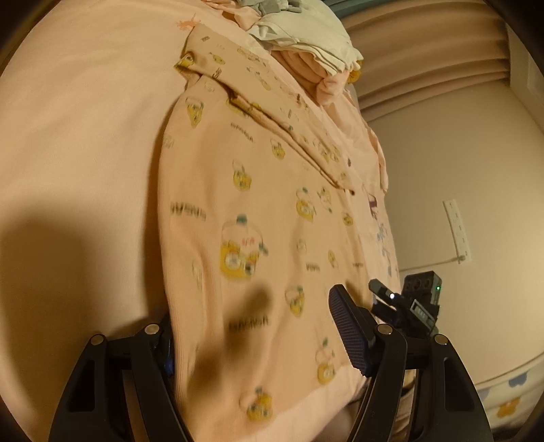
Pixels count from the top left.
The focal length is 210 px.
[request] Compute the depth difference, the surface at (318, 391) minus the surface at (192, 294). Spell it out.
[reply] six centimetres
[request] I'd like to know how much farther the surface at (439, 141) is than the surface at (228, 216) from where the camera is. Spell it out.
[reply] ninety-one centimetres
[request] If you measured straight from the surface at (318, 391) to the surface at (200, 86) with a ruler, what would you get? Spell it out.
[reply] thirty-one centimetres
